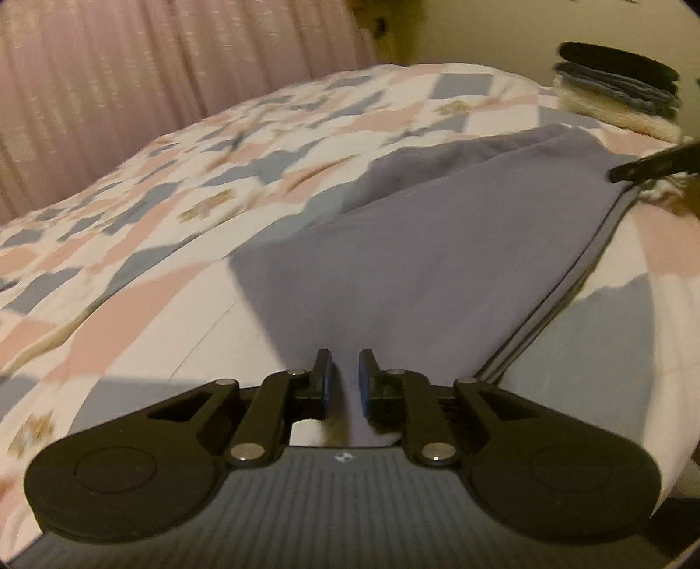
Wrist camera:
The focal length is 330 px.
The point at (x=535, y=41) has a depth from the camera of 112.9 cm.
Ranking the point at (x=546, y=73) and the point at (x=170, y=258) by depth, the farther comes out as the point at (x=546, y=73).
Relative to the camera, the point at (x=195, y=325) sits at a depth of 21.3 cm.
